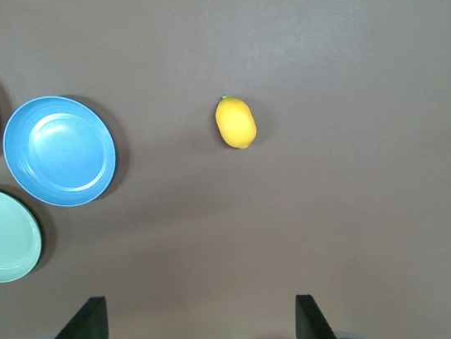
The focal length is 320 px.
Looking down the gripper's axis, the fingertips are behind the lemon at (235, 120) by 37 cm.
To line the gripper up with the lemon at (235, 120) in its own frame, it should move 3 cm to the right and 12 cm up.
